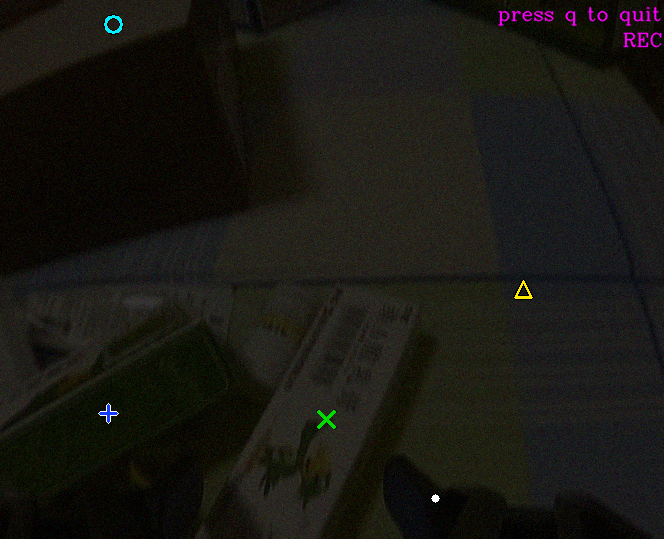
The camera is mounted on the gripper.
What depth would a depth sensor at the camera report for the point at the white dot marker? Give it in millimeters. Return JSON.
{"answer_mm": 94}
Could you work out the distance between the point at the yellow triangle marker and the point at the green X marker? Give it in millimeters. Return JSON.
{"answer_mm": 119}
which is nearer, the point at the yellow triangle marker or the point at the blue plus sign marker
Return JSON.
{"answer": "point at the blue plus sign marker"}
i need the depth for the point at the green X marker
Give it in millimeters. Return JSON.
{"answer_mm": 168}
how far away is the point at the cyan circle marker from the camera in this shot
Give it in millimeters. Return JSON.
{"answer_mm": 241}
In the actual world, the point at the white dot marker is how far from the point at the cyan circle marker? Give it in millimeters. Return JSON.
{"answer_mm": 281}
